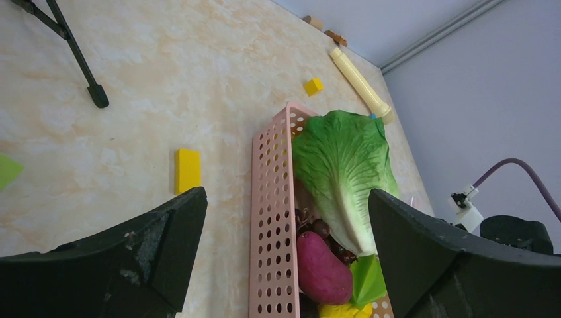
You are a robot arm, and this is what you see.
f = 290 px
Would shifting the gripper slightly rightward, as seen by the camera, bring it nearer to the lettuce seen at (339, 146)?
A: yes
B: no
A

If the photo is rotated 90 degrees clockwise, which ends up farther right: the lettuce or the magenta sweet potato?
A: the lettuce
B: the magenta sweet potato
A

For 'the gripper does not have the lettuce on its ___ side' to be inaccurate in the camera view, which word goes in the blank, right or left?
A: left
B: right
B

